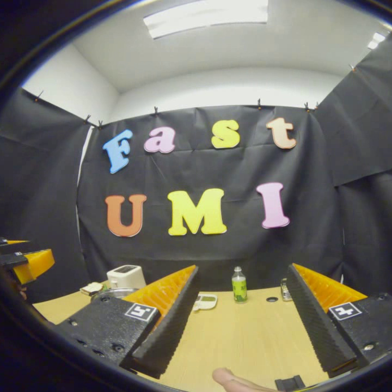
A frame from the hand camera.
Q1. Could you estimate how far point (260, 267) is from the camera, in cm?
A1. 92.2 cm

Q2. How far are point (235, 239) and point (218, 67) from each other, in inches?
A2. 98.3 in

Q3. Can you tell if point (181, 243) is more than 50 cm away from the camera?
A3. yes

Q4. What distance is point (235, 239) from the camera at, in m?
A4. 0.987 m

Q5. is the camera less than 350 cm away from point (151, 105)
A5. yes

